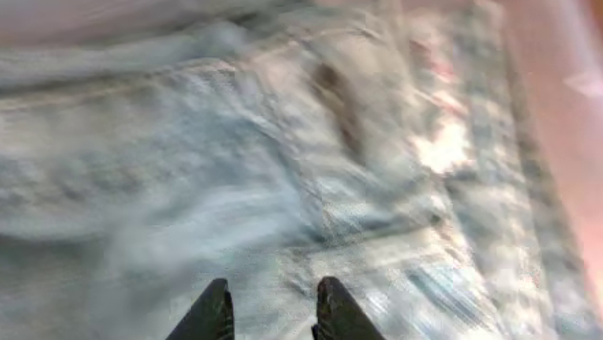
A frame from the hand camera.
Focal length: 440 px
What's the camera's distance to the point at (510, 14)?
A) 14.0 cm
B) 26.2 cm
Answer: B)
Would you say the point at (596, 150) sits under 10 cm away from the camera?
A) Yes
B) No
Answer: B)
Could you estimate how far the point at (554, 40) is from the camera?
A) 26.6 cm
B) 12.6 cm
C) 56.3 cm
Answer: A)
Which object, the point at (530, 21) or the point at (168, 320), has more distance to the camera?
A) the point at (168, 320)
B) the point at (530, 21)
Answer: B)
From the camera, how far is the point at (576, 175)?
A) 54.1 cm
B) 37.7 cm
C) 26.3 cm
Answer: C)
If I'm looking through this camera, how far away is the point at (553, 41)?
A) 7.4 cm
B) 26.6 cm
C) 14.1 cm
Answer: B)
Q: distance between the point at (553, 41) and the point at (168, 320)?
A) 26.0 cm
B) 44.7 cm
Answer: A)
